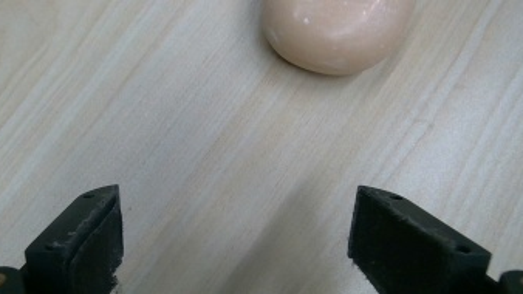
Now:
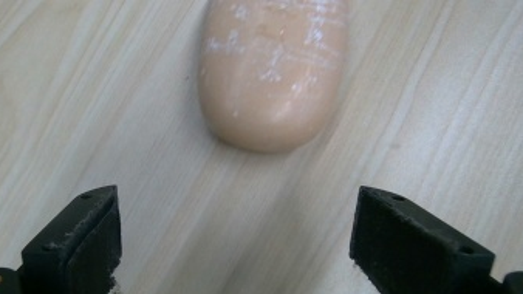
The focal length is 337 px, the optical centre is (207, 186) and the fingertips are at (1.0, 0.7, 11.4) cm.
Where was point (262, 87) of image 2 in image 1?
out of view
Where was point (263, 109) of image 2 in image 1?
[337, 17]
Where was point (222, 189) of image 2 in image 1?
[274, 111]
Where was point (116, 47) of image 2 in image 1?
out of view
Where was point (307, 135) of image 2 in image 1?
[377, 53]
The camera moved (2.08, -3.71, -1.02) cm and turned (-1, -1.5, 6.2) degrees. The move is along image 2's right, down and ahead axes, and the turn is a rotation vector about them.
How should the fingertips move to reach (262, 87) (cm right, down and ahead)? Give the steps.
Match in image 1: out of view, so can't triangulate
Estimated depth ≈ 12.3 cm
Right of the camera = (x − centre x) × depth / focal length = (262 − 207) × 12.3 / 337 = 2.0 cm
Down from the camera = (y − centre y) × depth / focal length = (87 − 186) × 12.3 / 337 = -3.6 cm
From the fingertips = (right, down, depth) − fingertips = (2.0, -3.6, 12.3) − (1.0, 0.7, 11.4) = (1.0, -4.3, 0.9) cm
Is that point where the fingertips would close? no
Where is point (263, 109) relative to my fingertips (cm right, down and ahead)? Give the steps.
Match in image 1: (337, 17)
Lens distortion: small
With the camera's turn undone = (337, 17) rotated by (1, 1.5, -6.2) degrees = (329, -6)
Shift in y = -6 − 109 = -115 px
Pixels from centre = -6 − 186 = -192 px
Depth = (focal length × move down − pixels from centre × move ahead) / shift = (337 × (-3.71) − (-192) × (-1.02)) / (-115) = (-1250.27 − 195.84) / (-115) = -1446.11 / (-115) = 12.6 cm
Right of the camera = (x − centre x) × depth / focal length = (263 − 207) × 12.6 / 337 = 2.1 cm
Down from the camera = (y − centre y) × depth / focal length = (109 − 186) × 12.6 / 337 = -2.9 cm
From the fingertips = (right, down, depth) − fingertips = (2.1, -2.9, 12.6) − (1.0, 0.7, 11.4) = (1.1, -3.6, 1.2) cm
Is that point where the fingertips would close? no
